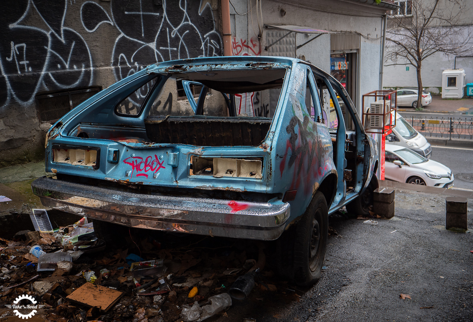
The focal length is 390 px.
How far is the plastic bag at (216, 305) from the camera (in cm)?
285.7
